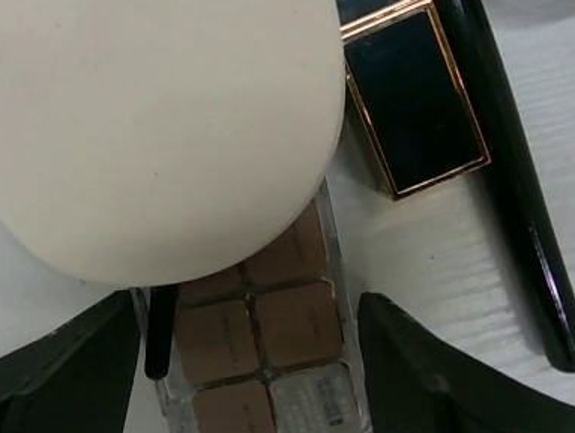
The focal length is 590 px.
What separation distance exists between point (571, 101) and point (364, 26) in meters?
0.060

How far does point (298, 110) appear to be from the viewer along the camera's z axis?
0.351ft

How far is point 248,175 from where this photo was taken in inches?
4.25

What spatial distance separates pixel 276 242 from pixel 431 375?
54 mm

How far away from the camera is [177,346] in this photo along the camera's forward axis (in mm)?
136

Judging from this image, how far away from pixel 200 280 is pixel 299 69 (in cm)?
5.4

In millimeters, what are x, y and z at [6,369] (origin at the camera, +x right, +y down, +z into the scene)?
(-44, 24, 91)

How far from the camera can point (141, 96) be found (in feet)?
0.349

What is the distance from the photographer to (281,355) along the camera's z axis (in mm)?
136

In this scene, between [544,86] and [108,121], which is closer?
[108,121]

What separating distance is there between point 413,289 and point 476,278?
0.017 metres

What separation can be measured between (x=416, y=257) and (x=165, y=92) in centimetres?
7.8

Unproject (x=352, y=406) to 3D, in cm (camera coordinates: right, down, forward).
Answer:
(1.5, 4.5, 13.8)

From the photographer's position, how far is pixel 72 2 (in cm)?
10.5

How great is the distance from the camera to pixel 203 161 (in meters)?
0.108

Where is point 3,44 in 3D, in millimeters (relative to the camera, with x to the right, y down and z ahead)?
(-51, -31, 106)

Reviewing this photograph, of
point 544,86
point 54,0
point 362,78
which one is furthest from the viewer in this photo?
point 544,86

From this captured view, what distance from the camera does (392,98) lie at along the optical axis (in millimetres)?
126

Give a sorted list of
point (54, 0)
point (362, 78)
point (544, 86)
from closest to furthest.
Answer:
point (54, 0)
point (362, 78)
point (544, 86)

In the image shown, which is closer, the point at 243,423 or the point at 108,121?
the point at 108,121

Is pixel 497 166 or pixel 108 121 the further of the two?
pixel 497 166

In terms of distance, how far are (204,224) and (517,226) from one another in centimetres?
7.8

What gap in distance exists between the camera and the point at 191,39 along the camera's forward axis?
10.5cm
